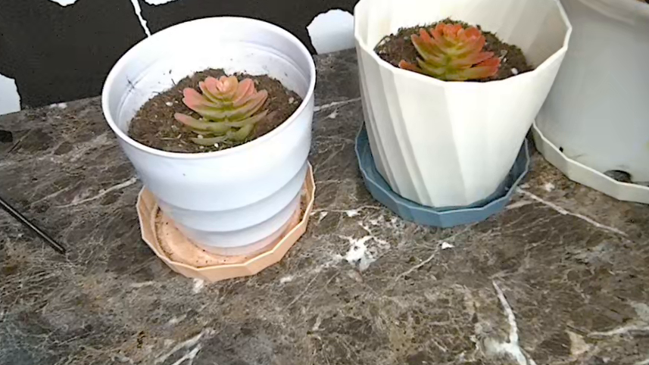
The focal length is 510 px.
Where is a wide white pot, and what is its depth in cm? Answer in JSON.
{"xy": [229, 195], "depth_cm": 30.2}
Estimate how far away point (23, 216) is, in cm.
38.0
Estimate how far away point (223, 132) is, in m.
0.324
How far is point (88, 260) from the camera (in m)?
0.383
